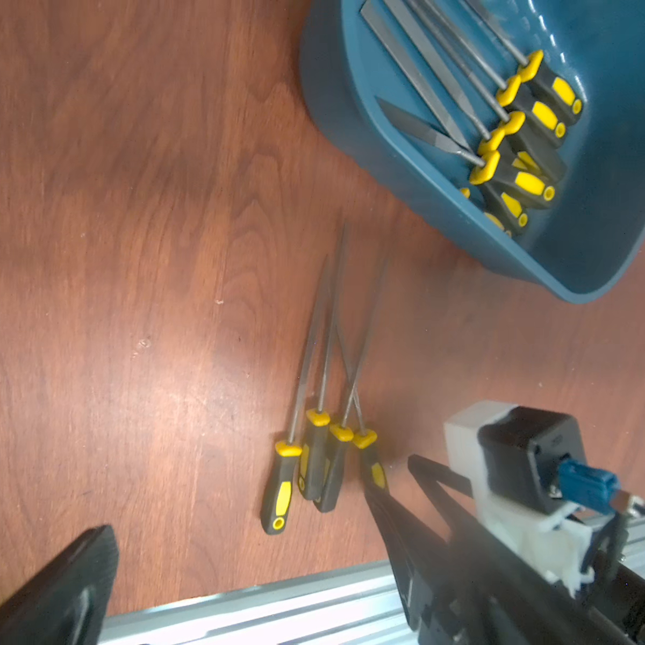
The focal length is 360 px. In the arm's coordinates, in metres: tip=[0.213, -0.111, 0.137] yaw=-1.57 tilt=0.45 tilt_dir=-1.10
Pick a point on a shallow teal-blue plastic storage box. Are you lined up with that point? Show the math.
Shallow teal-blue plastic storage box: pixel (632, 52)
Spot straight below the gripper: (197, 363)
Error right in the picture ≈ 0.273 m
Error up in the picture ≈ 0.171 m
Picture right, in the arm's axes = (cos(yaw), sin(yaw)) = (cos(-1.57), sin(-1.57)) = (0.001, -1.000)
Picture up, in the arm's axes = (-sin(yaw), cos(yaw)) = (1.000, 0.001)
Move = error right · picture right + error up · picture up = 0.273 · (0.001, -1.000) + 0.171 · (1.000, 0.001) = (0.171, -0.273) m
New position = tip + move = (0.213, -0.111) + (0.171, -0.273) = (0.384, -0.384) m
Length of the move = √(0.171² + (-0.273)²) = 0.322 m
Lined up (within 0.02 m)? 0.322 ≥ 0.02, so no
